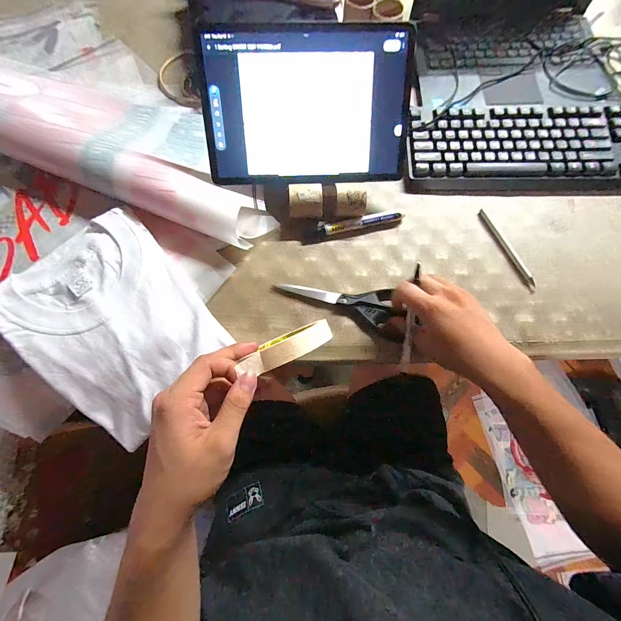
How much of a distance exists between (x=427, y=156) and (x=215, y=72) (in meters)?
0.30

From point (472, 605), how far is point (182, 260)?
1.449 feet

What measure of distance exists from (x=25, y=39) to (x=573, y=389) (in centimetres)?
171.9

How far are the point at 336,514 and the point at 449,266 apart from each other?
34.2cm

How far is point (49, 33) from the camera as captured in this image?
0.53 metres

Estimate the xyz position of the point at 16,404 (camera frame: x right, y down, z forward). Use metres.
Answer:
(-0.363, 0.116, 0.368)

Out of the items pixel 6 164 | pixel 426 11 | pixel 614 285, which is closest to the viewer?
pixel 614 285

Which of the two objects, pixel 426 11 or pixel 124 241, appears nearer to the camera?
pixel 124 241

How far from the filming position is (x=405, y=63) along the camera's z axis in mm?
353

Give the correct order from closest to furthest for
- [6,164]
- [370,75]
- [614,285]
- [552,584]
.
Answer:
[552,584] < [370,75] < [614,285] < [6,164]

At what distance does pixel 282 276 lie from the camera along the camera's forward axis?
392mm

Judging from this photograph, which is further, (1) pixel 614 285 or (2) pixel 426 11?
(2) pixel 426 11

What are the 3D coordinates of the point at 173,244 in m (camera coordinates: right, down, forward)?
(-0.176, -0.085, 0.386)

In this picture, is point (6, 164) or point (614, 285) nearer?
point (614, 285)

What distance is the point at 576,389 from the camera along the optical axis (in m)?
1.07

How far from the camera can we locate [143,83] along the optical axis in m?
0.50

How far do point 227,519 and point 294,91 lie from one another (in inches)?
22.27

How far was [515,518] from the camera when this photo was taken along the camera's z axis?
96.7cm

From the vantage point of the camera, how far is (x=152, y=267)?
37.0 cm

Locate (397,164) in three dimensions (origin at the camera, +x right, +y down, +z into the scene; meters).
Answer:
(0.114, -0.192, 0.393)

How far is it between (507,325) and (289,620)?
0.39m

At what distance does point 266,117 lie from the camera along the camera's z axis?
37.0 centimetres

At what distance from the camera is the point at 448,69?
0.50 meters
